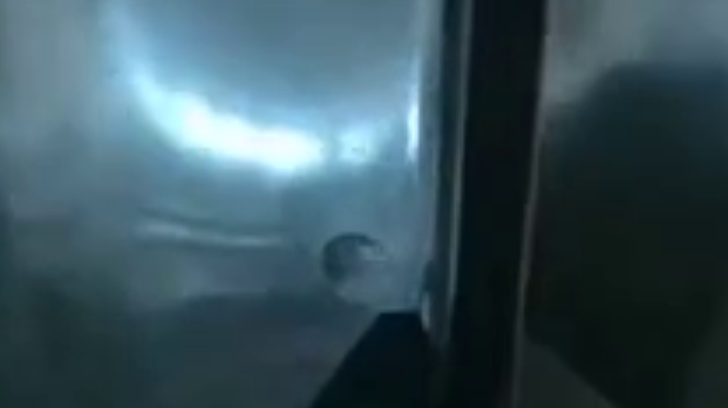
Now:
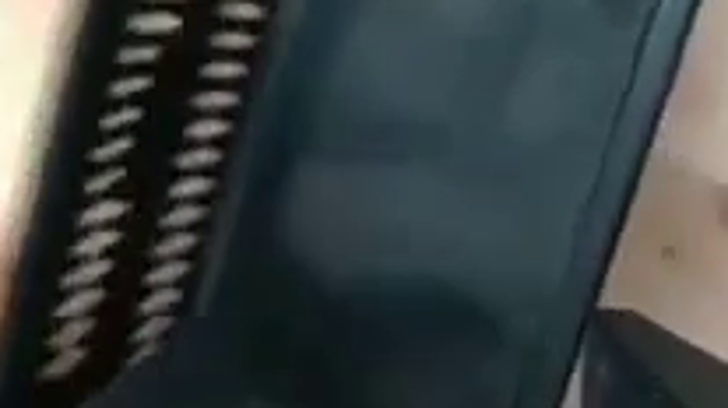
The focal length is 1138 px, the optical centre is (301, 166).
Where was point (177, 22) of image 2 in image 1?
hidden
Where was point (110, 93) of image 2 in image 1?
hidden
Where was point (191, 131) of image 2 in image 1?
hidden
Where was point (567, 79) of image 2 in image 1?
out of view
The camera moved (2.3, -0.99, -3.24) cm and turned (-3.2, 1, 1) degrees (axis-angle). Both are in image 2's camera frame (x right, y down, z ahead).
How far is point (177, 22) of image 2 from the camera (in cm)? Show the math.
Same point in image 1: hidden, so can't triangulate
Depth by eye ≈ 27.0 cm
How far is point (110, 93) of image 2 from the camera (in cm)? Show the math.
Same point in image 1: hidden, so can't triangulate
Depth by eye ≈ 26.1 cm
